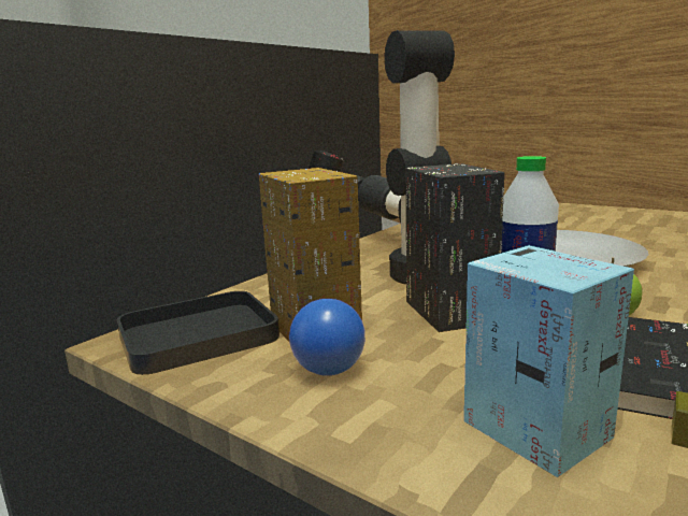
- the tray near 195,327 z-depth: 569 mm
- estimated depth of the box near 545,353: 313 mm
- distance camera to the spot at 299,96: 1155 mm
